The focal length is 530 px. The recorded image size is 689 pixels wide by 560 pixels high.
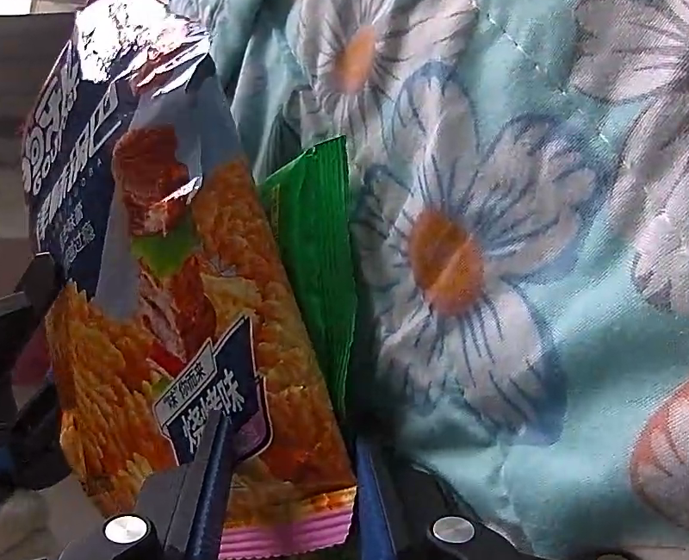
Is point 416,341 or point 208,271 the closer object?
point 416,341

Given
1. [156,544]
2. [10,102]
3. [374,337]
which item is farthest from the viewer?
[10,102]

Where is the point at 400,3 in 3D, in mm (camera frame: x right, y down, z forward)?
(13, -61, 106)

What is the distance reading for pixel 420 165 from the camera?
0.104m

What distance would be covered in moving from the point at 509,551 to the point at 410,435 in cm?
3.8

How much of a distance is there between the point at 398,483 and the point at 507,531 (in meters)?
0.023

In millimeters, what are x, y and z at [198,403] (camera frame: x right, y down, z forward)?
(-37, 32, 131)

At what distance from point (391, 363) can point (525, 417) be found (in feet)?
0.119

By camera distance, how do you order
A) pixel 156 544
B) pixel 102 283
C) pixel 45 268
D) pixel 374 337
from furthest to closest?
pixel 45 268 > pixel 102 283 > pixel 374 337 > pixel 156 544

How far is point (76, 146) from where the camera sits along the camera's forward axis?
15.6 cm

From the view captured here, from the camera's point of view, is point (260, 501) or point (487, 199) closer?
point (487, 199)

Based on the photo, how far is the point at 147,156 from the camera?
0.444ft

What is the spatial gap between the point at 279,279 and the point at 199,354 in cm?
3.1

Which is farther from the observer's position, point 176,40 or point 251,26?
point 251,26

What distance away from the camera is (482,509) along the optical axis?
87mm

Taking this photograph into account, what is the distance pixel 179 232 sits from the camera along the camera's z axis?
0.437 feet

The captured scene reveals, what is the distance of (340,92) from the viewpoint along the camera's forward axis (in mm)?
125

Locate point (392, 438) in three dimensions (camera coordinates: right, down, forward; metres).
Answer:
(0.011, 0.034, 0.110)

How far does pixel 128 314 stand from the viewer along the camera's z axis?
0.149m

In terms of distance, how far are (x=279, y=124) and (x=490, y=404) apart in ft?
0.330

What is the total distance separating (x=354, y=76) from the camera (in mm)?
120

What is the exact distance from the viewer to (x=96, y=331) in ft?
0.524

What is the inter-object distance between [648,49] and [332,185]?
7.6 centimetres
